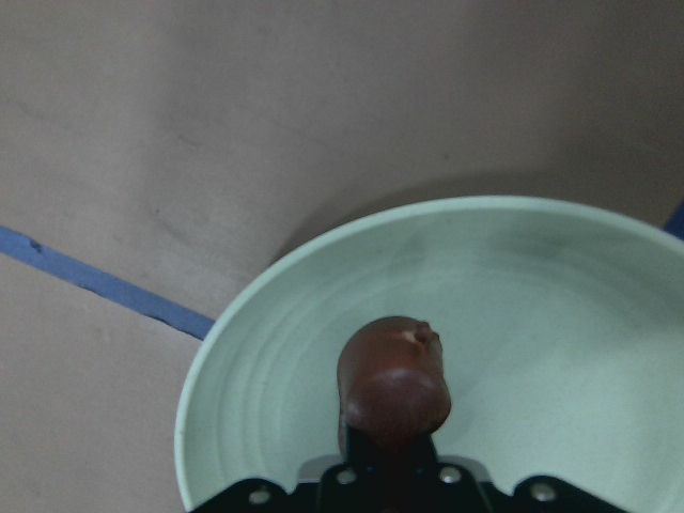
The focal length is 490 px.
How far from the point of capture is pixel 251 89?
14.8 centimetres

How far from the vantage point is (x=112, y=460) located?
207 mm

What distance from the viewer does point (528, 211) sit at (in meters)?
0.126

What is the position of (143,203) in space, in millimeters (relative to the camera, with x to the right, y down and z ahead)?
(-68, -17, 165)

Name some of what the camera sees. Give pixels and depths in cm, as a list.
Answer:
- dark reddish-brown bun (392, 376): 13.4 cm

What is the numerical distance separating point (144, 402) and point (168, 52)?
5.11 inches

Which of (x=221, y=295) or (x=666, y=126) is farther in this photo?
(x=221, y=295)

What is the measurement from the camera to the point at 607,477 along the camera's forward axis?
177 millimetres

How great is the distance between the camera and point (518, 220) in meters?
0.132

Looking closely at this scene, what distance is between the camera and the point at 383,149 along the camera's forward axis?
149 millimetres

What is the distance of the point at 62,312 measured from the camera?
0.184 meters

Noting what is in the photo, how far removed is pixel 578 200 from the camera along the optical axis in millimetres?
148

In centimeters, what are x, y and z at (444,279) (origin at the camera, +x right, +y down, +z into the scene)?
(3.1, 0.8, 15.7)

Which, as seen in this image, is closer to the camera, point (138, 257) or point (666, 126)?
point (666, 126)

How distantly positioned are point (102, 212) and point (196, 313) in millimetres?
47

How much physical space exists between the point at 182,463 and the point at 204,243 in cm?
7.5

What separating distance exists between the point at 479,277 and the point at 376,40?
7.7cm
